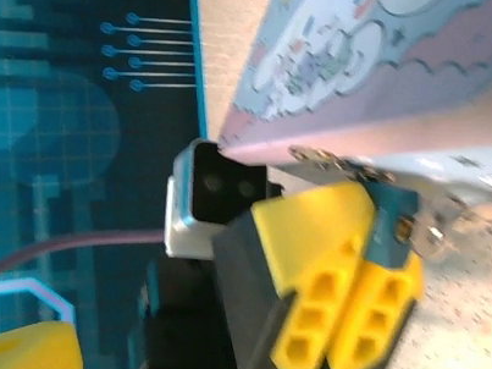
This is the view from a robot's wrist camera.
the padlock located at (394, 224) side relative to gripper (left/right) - right
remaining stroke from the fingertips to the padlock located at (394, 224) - 5.2 cm
